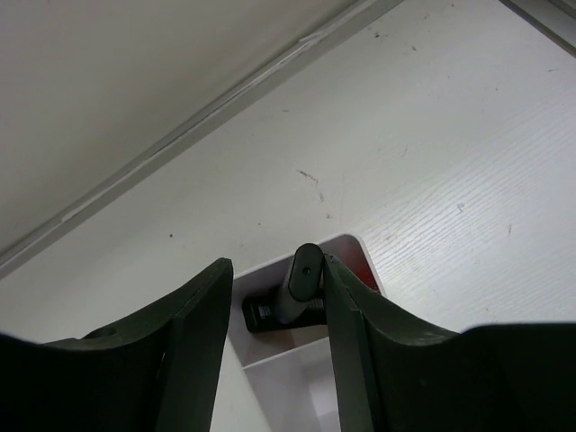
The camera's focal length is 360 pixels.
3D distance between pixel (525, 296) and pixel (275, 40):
36.8 cm
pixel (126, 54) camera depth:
34.2 cm
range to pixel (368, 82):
37.6 cm
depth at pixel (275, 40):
41.9 cm
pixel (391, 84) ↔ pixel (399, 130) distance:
5.6 cm
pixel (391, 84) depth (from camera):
36.7 cm
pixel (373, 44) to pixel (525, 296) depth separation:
11.6 cm
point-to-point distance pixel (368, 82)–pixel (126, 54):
24.5 cm
